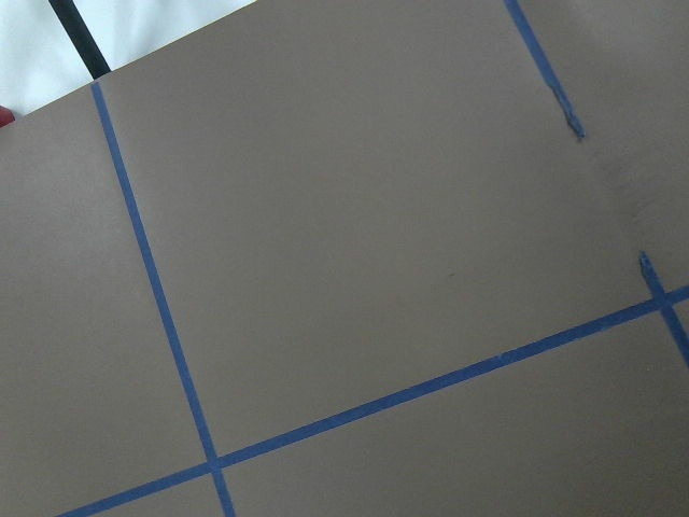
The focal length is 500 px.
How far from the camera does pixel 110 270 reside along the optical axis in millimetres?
488

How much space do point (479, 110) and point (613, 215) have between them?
5.56 inches

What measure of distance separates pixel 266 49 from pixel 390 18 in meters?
0.12

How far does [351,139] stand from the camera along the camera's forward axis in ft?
1.49

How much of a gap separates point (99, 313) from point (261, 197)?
195mm

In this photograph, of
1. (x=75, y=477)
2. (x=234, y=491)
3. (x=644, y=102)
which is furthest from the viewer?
(x=75, y=477)

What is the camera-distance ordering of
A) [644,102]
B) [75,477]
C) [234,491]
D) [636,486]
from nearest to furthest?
[636,486]
[644,102]
[234,491]
[75,477]

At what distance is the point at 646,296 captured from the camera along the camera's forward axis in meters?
0.40

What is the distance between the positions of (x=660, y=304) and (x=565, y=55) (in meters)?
0.22

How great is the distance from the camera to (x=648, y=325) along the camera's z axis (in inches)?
15.51

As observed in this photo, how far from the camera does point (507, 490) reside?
1.317 feet

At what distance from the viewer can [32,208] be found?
0.51 m

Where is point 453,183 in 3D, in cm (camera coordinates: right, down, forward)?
(9.4, -6.7, 43.4)

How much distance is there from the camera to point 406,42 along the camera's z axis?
1.492ft

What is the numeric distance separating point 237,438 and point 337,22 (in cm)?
39.4

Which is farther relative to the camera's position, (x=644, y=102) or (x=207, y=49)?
(x=207, y=49)

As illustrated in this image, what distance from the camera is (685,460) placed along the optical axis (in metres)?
0.38

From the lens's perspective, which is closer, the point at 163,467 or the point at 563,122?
the point at 563,122

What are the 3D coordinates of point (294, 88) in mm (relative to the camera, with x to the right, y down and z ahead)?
(-47, -162, 471)

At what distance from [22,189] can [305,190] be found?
30.3cm

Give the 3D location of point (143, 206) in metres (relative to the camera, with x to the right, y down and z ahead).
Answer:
(-0.196, -0.054, 0.488)

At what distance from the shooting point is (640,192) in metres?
0.41
